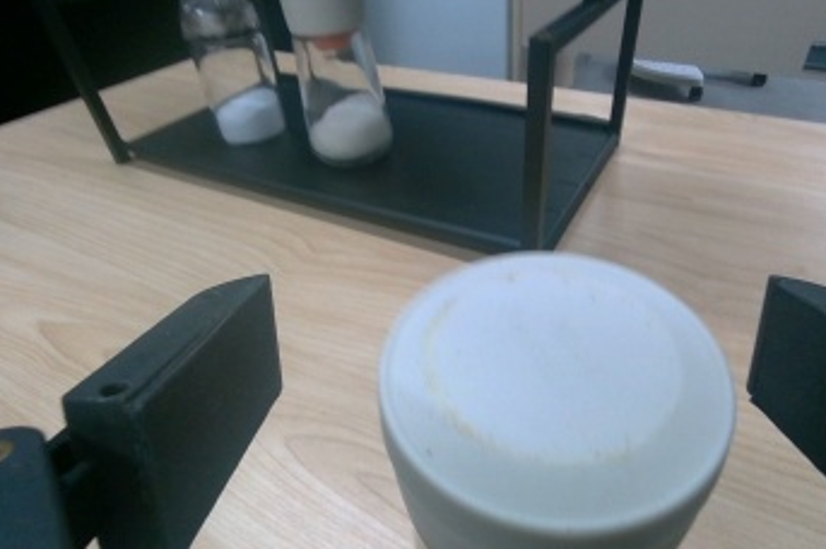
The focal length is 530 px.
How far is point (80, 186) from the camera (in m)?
0.506
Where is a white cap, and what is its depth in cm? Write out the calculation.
Pixel: (555, 379)
Edges: (379, 400), (733, 400)
Span in pixels = 733 - 379 = 354 px
True span ≈ 6.1 cm
Distance = focal length * true span / span in pixels = 530 * 6.1 / 354 = 9.1 cm
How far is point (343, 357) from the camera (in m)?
0.309
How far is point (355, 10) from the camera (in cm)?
39.4
